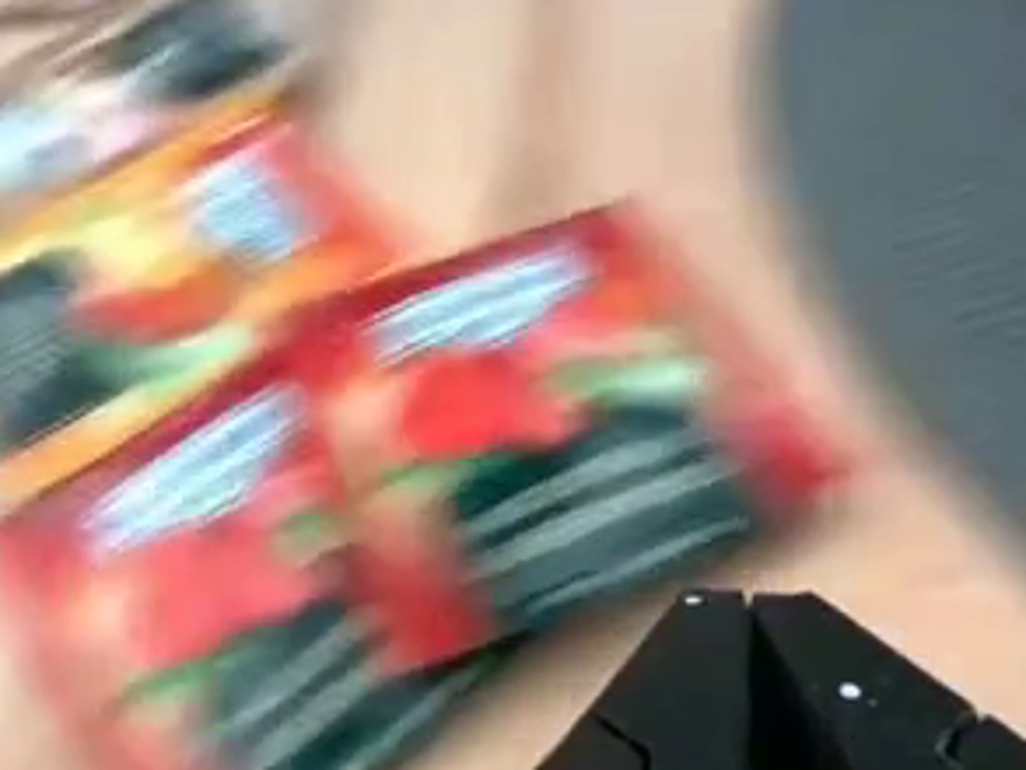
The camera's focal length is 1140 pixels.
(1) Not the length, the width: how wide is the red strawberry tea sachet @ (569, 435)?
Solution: Around 6.5 cm.
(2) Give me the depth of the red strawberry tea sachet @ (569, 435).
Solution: Around 16.8 cm.
